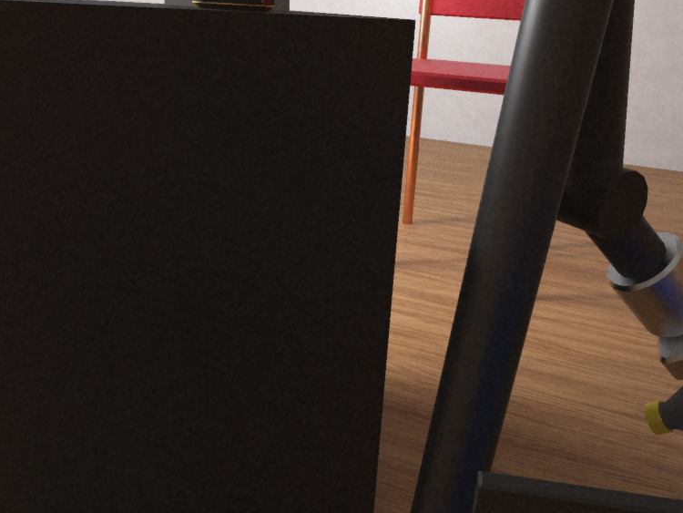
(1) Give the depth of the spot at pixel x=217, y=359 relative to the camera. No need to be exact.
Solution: 55 centimetres.
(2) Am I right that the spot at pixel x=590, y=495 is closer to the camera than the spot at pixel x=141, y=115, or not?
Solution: Yes.
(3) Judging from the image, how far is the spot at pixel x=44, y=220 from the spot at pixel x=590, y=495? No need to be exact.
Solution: 38 centimetres.
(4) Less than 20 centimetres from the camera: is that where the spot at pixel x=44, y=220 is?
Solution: No.
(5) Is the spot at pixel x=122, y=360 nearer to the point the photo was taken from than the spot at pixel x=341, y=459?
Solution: Yes.
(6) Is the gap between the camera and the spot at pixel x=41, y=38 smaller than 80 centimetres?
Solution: Yes.
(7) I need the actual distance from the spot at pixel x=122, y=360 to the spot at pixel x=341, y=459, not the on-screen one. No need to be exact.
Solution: 27 centimetres.
